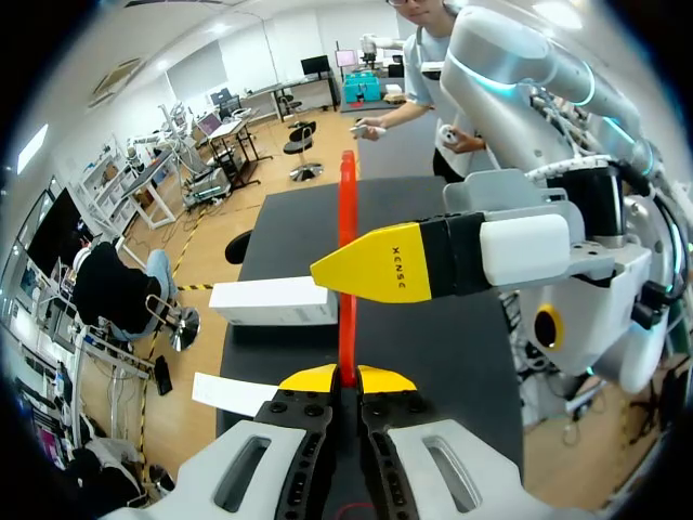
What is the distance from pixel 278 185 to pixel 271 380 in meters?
2.30

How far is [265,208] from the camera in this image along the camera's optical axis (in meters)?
0.79

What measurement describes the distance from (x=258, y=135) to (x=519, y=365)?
189.61 inches

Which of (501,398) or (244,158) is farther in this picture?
(244,158)

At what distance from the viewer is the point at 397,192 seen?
0.74 meters

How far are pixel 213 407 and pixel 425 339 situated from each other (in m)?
1.43

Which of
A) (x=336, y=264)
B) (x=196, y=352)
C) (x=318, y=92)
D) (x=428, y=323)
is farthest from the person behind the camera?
(x=318, y=92)

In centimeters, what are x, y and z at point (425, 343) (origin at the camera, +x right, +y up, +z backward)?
(15.7, -16.3, -45.3)

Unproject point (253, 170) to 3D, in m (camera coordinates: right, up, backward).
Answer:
(-1.288, 1.282, -2.647)

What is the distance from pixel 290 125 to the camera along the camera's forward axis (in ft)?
11.78

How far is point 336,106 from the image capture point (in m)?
3.90

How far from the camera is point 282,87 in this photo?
3166 millimetres

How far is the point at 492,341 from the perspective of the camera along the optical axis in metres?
0.43

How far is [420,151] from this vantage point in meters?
1.48

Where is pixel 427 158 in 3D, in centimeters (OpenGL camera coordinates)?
(56.5, 81.3, -151.0)

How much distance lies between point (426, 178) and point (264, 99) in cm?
486.5

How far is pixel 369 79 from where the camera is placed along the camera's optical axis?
156.4 centimetres

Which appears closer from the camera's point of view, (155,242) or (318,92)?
(155,242)

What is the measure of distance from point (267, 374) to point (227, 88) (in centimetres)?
584.1

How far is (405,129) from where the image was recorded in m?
1.40

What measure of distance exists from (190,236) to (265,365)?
232.8 cm

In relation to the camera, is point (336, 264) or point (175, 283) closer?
point (336, 264)

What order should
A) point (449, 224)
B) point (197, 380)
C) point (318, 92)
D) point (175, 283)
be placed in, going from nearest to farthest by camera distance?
point (449, 224) < point (197, 380) < point (175, 283) < point (318, 92)
